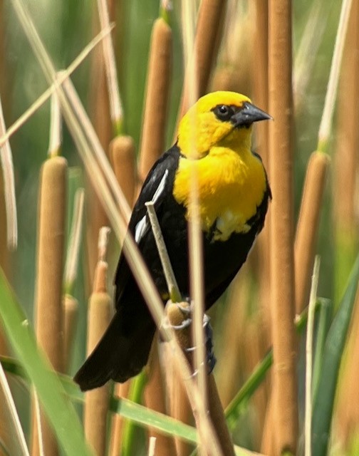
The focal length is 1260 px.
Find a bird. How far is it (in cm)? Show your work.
Location: (217, 219)
Edges: (85, 390), (249, 100)
Size in the image = sqrt((249 - 85)**2 + (390 - 100)**2) = 333 px
Actual size ~ 23.7 cm
Depth = focal length * actual size / size in the image = 1260 * 23.7 / 333 = 89.7 cm
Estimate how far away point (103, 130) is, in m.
0.932
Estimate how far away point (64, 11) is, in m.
0.944
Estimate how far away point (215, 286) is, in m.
0.942
